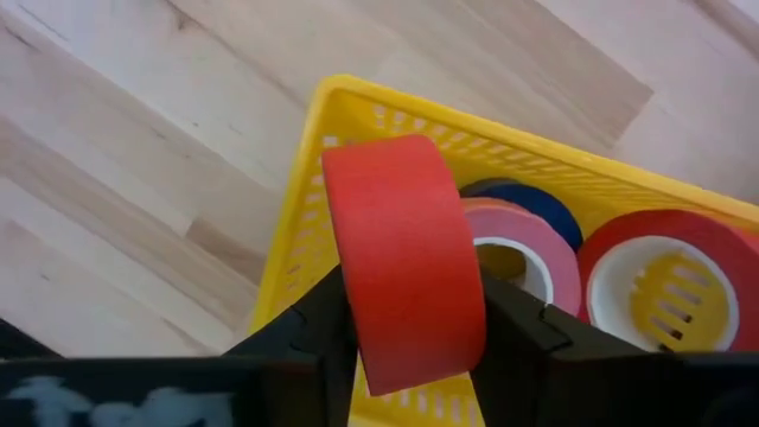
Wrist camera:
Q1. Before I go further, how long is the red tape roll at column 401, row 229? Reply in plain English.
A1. My estimate is 0.05 m.

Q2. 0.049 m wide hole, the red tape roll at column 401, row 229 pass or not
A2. yes

